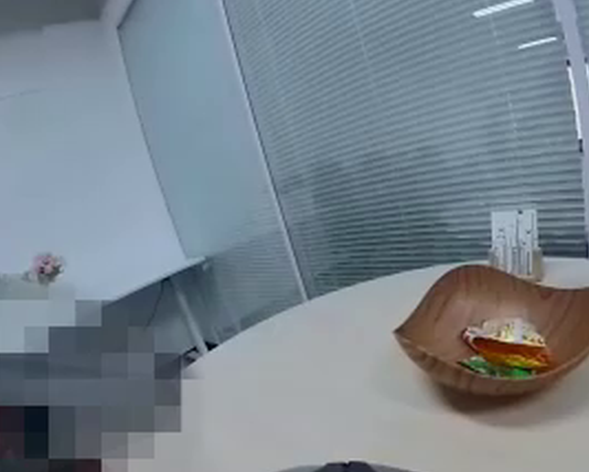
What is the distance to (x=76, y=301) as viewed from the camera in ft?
5.846

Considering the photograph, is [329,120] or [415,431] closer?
[415,431]

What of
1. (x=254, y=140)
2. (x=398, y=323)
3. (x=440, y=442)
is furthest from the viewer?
(x=254, y=140)

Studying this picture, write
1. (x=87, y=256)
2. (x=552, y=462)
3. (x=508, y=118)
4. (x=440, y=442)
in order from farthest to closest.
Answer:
1. (x=87, y=256)
2. (x=508, y=118)
3. (x=440, y=442)
4. (x=552, y=462)

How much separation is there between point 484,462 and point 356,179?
37.76 inches

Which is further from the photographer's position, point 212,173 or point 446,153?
point 212,173

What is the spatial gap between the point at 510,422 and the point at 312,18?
47.24 inches

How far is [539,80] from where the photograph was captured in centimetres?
62.3

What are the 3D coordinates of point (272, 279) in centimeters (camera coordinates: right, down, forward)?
(-10.8, 20.1, 158.5)

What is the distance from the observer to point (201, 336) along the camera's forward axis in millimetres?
2248

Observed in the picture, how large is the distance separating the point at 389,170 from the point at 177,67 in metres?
1.262

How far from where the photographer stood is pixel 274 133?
1.298 meters

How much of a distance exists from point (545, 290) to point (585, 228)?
18.05 inches

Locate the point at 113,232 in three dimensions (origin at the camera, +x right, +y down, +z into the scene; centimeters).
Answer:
(-110.2, -4.8, 199.3)

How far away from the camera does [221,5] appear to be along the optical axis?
4.233 ft

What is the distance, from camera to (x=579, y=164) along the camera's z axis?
59.8 centimetres

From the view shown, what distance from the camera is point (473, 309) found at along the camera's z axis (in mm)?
407

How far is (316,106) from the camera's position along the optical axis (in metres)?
1.121

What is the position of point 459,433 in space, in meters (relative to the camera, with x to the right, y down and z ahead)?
(0.153, 0.185, 0.252)

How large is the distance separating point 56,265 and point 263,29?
4.711 feet

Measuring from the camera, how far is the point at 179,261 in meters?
2.175

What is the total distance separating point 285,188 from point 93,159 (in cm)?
137.0
